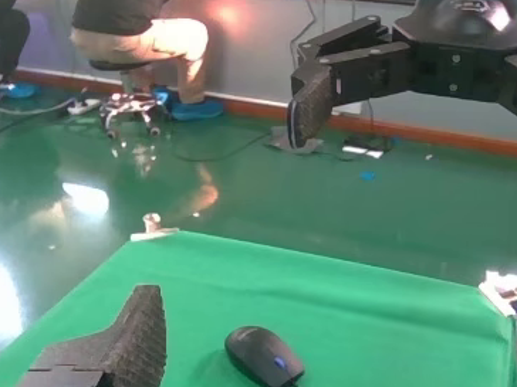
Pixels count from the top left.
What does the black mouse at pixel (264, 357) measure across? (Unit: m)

0.057 metres

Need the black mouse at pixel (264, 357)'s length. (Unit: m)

0.096 metres

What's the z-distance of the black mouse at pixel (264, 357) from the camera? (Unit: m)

0.719 metres

